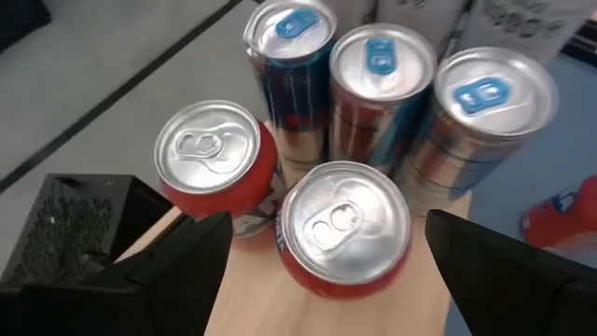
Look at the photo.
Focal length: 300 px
The horizontal and vertical correction to target the blue can seen at (291, 27) is 1.6 cm to the left and 7.3 cm up.
In the wrist camera image, the vertical offset of the silver can seen at (494, 105) from the gripper's pointing line is 3.7 cm up.
To be in line with the silver can seen at (494, 105), the fingertips should slide 7.8 cm to the right.
With respect to the fingers, the red Fanta can seen at (558, 222) is located on the right.
Projected onto the approach axis, the distance from the fingertips to the blue can seen at (291, 27) comes to 8.3 cm.
